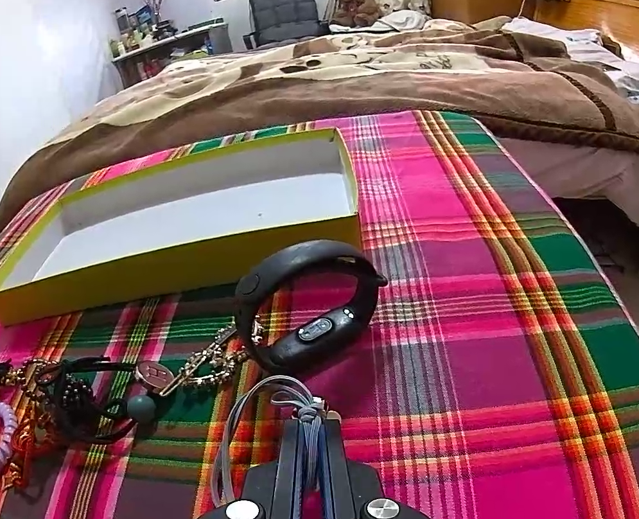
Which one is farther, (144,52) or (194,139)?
(144,52)

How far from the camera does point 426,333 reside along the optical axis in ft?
0.571

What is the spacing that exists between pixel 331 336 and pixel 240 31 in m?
3.026

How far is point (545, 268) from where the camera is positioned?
197 mm

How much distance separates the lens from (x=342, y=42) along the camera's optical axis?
52.09 inches

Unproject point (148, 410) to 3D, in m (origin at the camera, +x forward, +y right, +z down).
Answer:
(0.150, -0.074, 0.063)

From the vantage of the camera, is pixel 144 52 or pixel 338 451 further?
pixel 144 52

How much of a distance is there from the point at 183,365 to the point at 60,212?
0.268m

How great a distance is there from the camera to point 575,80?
0.777 m

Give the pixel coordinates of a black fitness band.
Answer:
[310,307]

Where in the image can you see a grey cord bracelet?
(246, 416)

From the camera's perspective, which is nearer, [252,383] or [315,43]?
[252,383]

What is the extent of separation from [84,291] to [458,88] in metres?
0.778

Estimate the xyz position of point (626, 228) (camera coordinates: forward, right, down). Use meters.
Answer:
(0.932, 0.923, -0.143)

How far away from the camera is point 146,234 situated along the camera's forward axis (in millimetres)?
292

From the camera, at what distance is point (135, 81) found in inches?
95.42

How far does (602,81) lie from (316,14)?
2.126m

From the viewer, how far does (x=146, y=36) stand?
2.328m

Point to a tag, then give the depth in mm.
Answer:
(153, 376), 162 mm

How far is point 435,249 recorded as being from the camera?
0.728ft
